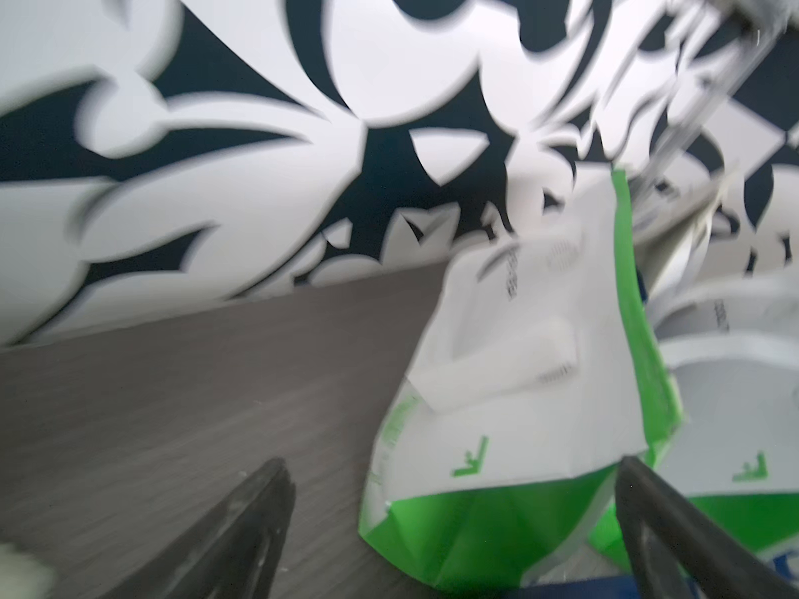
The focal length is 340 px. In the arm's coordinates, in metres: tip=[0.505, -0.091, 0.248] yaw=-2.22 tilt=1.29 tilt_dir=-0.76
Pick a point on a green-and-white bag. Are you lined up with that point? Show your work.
Green-and-white bag: pixel (492, 421)
Spot straight below the gripper: (344, 588)
Gap right in the picture ≈ 0.043 m
Gap up in the picture ≈ 0.045 m
Picture right, in the arm's axes = (cos(yaw), sin(yaw)) = (cos(-2.22), sin(-2.22)) = (-0.605, -0.797)
Picture up, in the arm's axes = (-sin(yaw), cos(yaw)) = (0.797, -0.605)
Move = gap right × picture right + gap up × picture up = 0.043 × (-0.605, -0.797) + 0.045 × (0.797, -0.605) = (0.010, -0.061) m
Target = tip + move = (0.505, -0.091) + (0.010, -0.061) = (0.515, -0.152) m
Distance to move = √(0.010² + (-0.061)²) = 0.062 m
Lined up (within 0.02 m)? 0.062 ≥ 0.02, so no
